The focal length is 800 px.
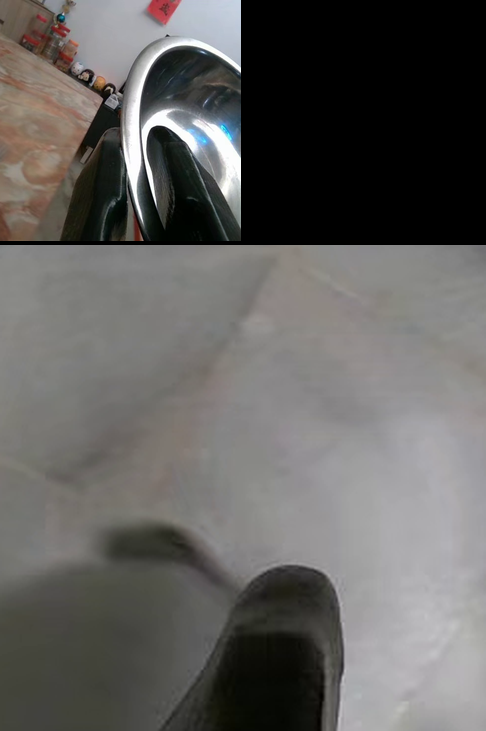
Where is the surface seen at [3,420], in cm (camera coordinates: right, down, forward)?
(-18.9, -5.3, 65.3)

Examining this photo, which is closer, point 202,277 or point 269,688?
point 269,688

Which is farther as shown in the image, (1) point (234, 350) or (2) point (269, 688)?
(1) point (234, 350)

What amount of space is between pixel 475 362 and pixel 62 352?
0.33m

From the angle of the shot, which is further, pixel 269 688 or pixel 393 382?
pixel 393 382

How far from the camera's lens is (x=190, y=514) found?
2.092ft

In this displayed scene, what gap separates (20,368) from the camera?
0.66 meters

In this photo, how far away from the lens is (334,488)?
24.88 inches

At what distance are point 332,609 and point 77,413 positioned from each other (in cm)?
58.4

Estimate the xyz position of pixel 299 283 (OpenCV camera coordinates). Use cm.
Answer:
(4.6, -16.2, 64.6)

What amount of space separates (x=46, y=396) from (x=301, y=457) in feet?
0.68

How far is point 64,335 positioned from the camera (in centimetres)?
65.5

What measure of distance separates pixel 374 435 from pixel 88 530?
0.785 ft

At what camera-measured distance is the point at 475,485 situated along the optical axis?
24.68 inches

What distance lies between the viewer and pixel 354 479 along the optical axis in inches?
24.86

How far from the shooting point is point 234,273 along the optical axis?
65.0 centimetres

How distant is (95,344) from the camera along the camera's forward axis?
2.142 ft

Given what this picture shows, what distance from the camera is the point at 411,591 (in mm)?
623

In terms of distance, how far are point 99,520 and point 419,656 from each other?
276 mm

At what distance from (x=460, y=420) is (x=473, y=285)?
109 millimetres

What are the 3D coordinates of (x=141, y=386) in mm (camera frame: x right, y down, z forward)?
(-79, -80, 648)
